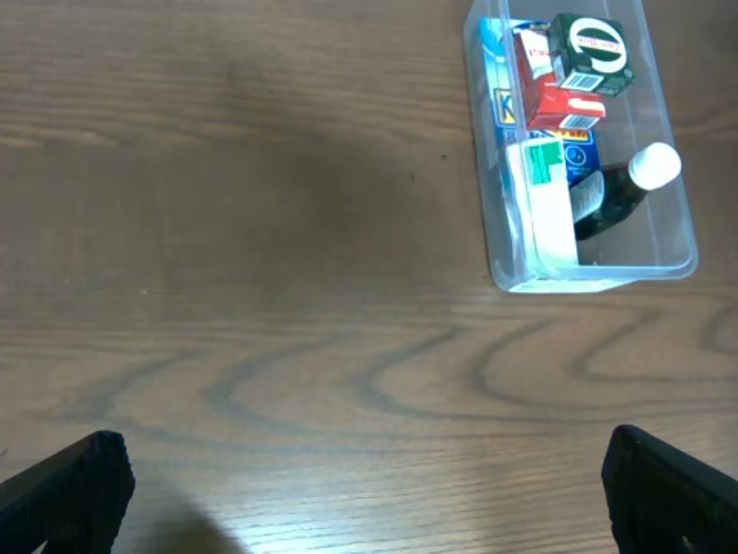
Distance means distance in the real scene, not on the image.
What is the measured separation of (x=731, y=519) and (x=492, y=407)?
362 mm

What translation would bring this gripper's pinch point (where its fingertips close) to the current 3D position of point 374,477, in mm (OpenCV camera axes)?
(7, 121, 288)

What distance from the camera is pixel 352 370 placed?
0.403 meters

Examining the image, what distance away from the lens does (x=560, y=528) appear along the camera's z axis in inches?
15.68

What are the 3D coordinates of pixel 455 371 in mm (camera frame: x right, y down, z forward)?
(72, 79, 418)

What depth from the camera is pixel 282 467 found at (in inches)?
14.72

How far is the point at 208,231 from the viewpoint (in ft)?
1.353

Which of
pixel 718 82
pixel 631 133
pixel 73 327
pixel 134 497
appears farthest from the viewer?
pixel 718 82

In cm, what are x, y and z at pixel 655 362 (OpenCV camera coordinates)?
(25.8, 7.7, 45.3)

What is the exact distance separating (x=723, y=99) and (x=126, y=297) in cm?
64.0

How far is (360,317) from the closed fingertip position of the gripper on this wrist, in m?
0.320

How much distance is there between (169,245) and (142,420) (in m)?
0.138

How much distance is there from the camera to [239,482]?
365 mm

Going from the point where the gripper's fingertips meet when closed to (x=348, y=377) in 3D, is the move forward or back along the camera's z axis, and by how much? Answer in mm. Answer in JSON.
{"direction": "forward", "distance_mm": 306}

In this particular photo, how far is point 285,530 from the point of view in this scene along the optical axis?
1.189 feet

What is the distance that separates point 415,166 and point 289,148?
11.6cm

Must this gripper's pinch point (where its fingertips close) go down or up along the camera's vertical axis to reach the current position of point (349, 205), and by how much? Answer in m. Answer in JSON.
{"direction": "up", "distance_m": 0.097}

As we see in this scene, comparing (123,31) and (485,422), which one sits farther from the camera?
(123,31)

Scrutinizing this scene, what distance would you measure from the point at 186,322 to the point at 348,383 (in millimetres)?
137

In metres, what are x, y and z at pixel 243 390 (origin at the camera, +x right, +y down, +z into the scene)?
(-0.097, 0.088, 0.384)

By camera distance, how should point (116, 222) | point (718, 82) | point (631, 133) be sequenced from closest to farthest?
point (116, 222)
point (631, 133)
point (718, 82)

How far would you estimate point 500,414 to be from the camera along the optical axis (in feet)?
1.360

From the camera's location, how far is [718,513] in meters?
0.067

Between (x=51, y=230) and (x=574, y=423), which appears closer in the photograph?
(x=51, y=230)

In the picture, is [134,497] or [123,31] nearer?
[134,497]

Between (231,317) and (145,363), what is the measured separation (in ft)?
0.239

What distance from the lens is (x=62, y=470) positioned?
7.5cm
